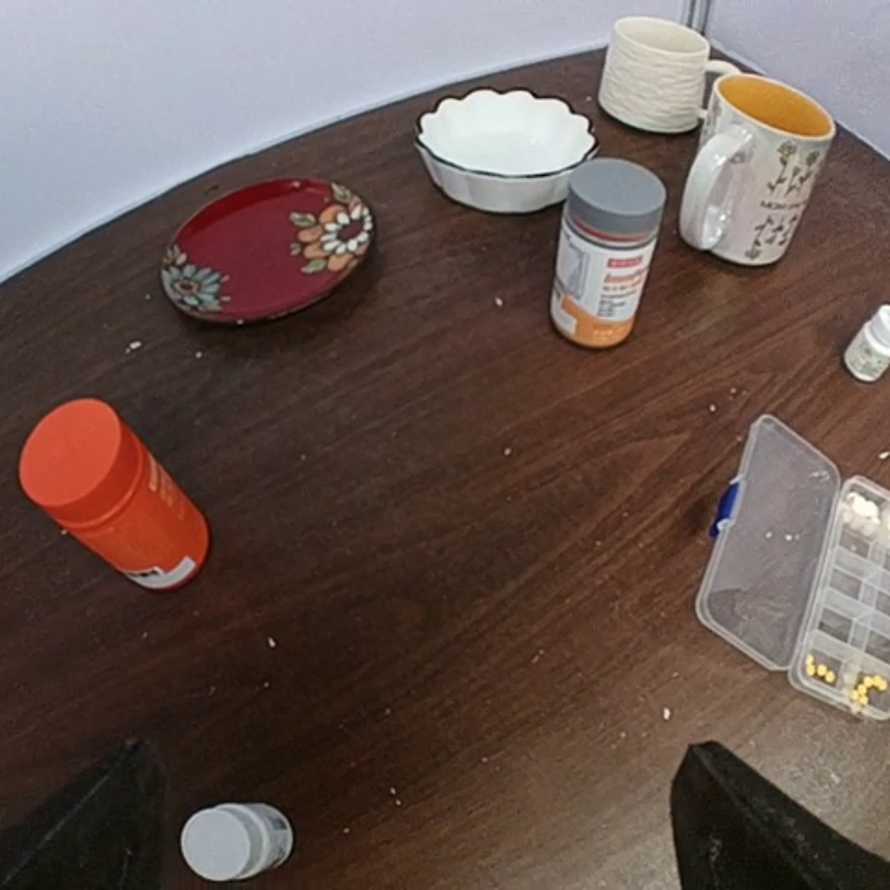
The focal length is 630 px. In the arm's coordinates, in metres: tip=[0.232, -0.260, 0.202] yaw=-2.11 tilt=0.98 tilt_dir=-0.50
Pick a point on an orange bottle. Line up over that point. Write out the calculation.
Orange bottle: at (88, 468)
Where the gripper would land: (446, 805)
Gap right in the picture ~ -0.140 m
Gap up in the picture ~ 0.115 m
Picture right, in the arm's axes = (cos(yaw), sin(yaw)) = (cos(-2.11), sin(-2.11)) = (-0.513, -0.858)
Picture up, in the arm's axes = (-sin(yaw), cos(yaw)) = (0.858, -0.513)
Move = gap right * picture right + gap up * picture up = -0.140 * (-0.513, -0.858) + 0.115 * (0.858, -0.513) = (0.170, 0.061) m
Goal = tip + move = (0.232, -0.260) + (0.170, 0.061) = (0.402, -0.199) m
Length of the move = sqrt(0.170**2 + 0.061**2) = 0.181 m
Already lined up (within 0.02 m)? 0.181 >= 0.02, so no
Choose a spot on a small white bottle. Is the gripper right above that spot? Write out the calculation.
Small white bottle: at (874, 347)
Where the gripper would land: (446, 805)
Gap right in the picture ~ 0.284 m
Gap up in the picture ~ 0.235 m
Picture right, in the arm's axes = (cos(yaw), sin(yaw)) = (cos(-2.11), sin(-2.11)) = (-0.513, -0.858)
Picture up, in the arm's axes = (-sin(yaw), cos(yaw)) = (0.858, -0.513)
Move = gap right * picture right + gap up * picture up = 0.284 * (-0.513, -0.858) + 0.235 * (0.858, -0.513) = (0.056, -0.364) m
Goal = tip + move = (0.232, -0.260) + (0.056, -0.364) = (0.288, -0.624) m
Length of the move = sqrt(0.056**2 + (-0.364)**2) = 0.368 m
Lined up (within 0.02 m)? 0.368 >= 0.02, so no
